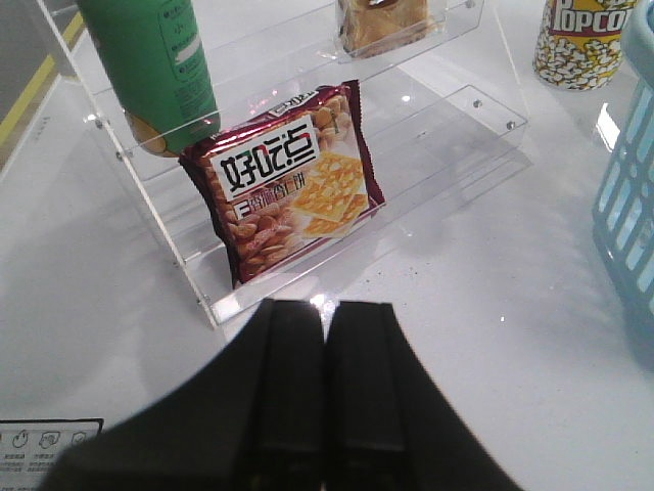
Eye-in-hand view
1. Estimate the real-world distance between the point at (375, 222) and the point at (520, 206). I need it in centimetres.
13.3
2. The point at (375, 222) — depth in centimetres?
45.4
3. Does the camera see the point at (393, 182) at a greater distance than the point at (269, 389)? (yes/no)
yes
